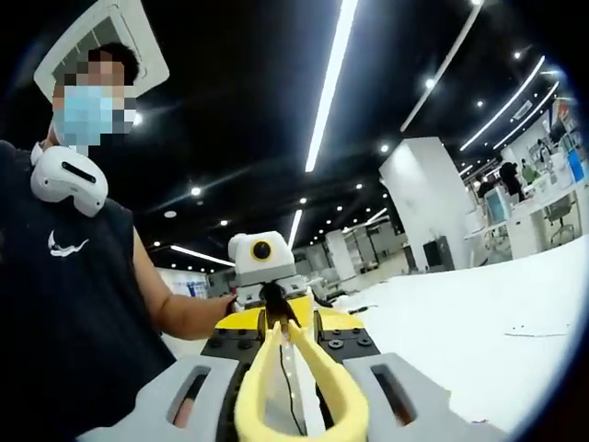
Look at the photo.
In the real scene, the point at 409,253 and the point at 155,157 are separated by 4.5 m, point to point.
Measured from the camera, the farther of the point at 363,352 and the point at 155,157 is the point at 155,157.
The camera's distance to the point at 251,204 comes out to 3.8 m.
